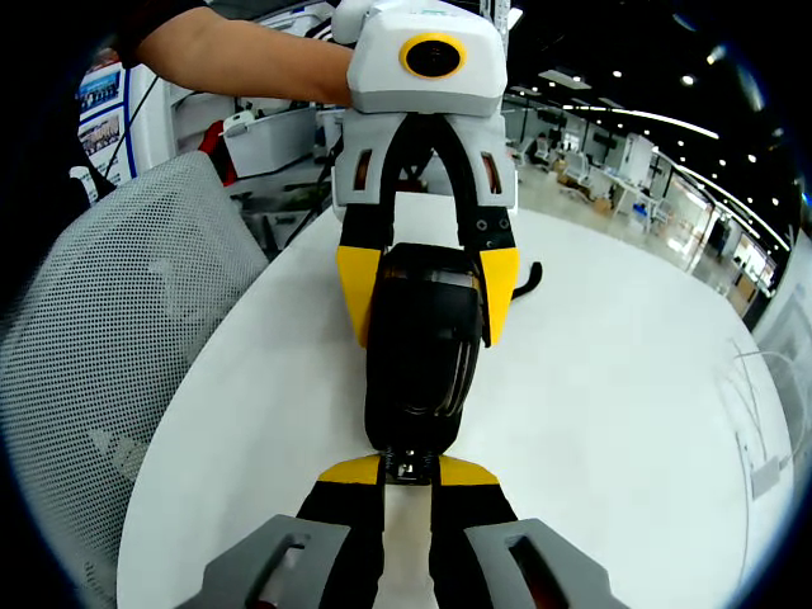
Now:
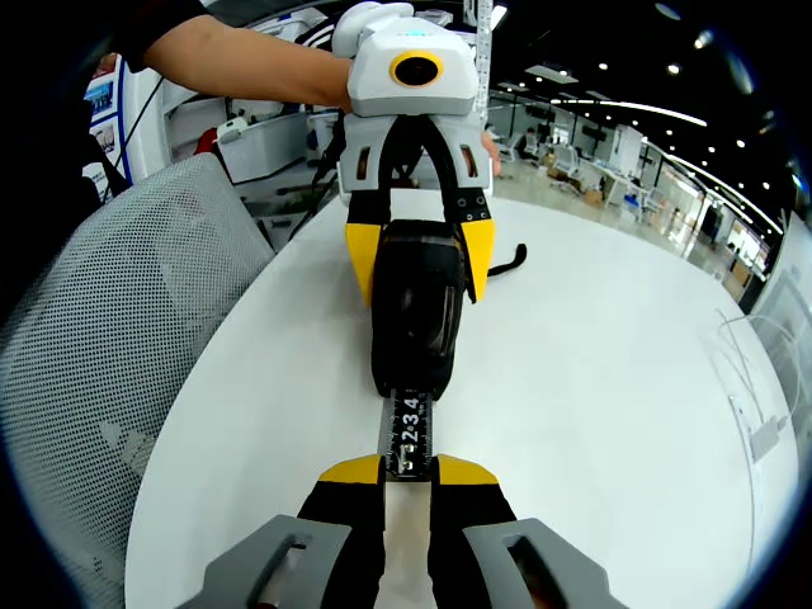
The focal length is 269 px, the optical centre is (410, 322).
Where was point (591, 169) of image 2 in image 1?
[601, 177]
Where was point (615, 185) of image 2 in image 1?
[625, 194]
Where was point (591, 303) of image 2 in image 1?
[604, 329]
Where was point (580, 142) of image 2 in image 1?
[591, 149]
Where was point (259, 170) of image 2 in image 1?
[265, 165]
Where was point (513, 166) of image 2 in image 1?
[523, 171]
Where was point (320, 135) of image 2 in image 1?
[328, 131]
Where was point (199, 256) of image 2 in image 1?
[190, 262]
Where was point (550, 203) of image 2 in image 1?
[558, 210]
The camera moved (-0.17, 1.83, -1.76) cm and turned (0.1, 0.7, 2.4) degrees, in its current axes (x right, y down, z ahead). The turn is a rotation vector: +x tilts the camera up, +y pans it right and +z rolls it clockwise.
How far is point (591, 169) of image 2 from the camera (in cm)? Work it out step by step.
In image 1: (601, 177)
Lens distortion: too large to triangulate
Estimated depth ≈ 291.5 cm
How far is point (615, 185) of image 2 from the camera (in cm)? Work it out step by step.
In image 1: (625, 194)
Lens distortion: too large to triangulate
Estimated depth ≈ 274.5 cm
